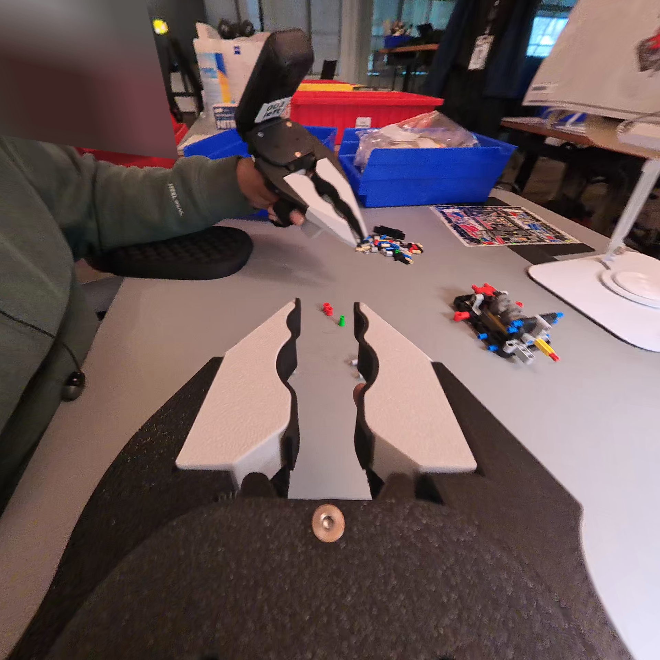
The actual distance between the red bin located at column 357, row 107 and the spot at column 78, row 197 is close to 69.0 cm.
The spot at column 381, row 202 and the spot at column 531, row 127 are 178.9 cm apart.
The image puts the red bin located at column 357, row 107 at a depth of 72.3 cm.
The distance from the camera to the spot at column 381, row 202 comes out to 54.6 cm.
